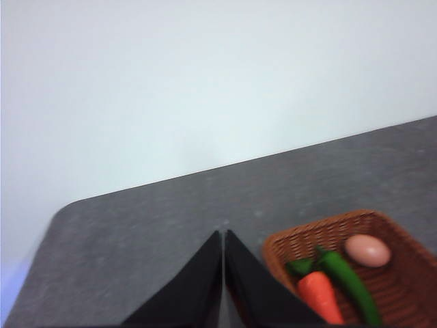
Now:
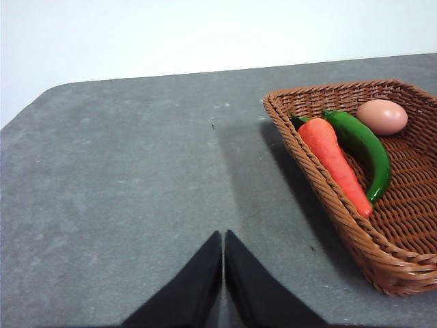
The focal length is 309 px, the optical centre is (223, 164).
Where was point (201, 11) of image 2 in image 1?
[189, 126]
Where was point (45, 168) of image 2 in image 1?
out of view
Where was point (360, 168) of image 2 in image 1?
[357, 316]
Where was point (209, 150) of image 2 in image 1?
hidden
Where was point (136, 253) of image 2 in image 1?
out of view
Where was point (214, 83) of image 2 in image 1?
[210, 189]
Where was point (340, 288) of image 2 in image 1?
out of view
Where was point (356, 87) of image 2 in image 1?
[341, 221]
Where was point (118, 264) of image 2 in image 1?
out of view
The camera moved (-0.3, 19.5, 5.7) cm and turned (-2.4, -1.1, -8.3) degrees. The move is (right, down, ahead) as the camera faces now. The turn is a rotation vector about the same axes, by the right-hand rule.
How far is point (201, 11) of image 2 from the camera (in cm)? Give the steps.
In image 1: (189, 126)
Lens distortion: small
Without the rotation = (189, 126) rotated by (2.4, 1.1, 8.3) degrees = (202, 109)
Parallax in y = 109 - 11 = 98 px
Pixels from centre = 109 - 164 = -55 px
Depth = (focal length × move down - pixels from centre × move ahead) / parallax = (309 × 19.5 - (-55) × 5.7) / 98 = (6025.5 - (-313.5)) / 98 = 6339 / 98 = 64.7 cm
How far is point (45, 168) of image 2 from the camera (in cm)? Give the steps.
In image 1: out of view, so can't triangulate
Estimated depth ≈ 40.6 cm
